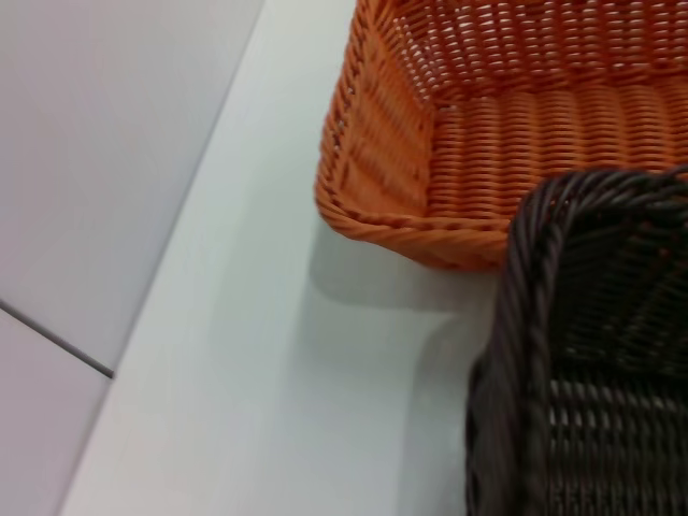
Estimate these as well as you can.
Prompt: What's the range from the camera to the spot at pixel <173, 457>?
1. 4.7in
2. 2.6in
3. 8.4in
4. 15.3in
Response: 4.

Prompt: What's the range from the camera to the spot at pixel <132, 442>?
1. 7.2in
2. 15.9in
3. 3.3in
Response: 2.

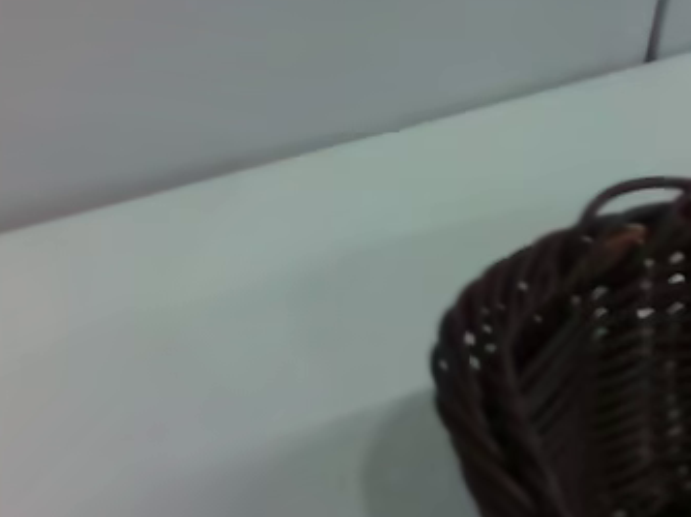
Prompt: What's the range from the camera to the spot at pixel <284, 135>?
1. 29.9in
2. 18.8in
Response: 2.

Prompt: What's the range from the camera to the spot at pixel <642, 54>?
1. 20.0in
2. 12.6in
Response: 1.

